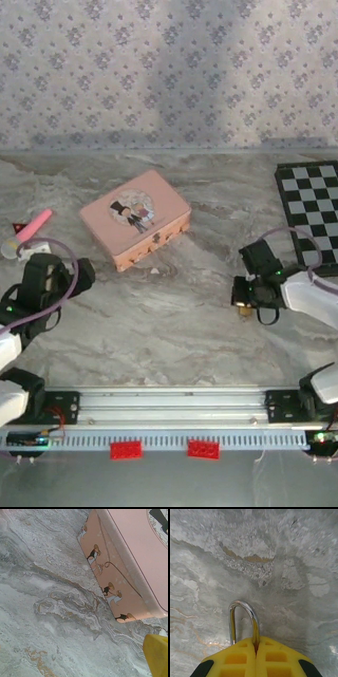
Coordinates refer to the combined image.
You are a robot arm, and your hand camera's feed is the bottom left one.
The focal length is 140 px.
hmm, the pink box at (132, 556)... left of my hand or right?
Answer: Right.
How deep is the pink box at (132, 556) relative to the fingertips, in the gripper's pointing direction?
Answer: ~9.8 cm.
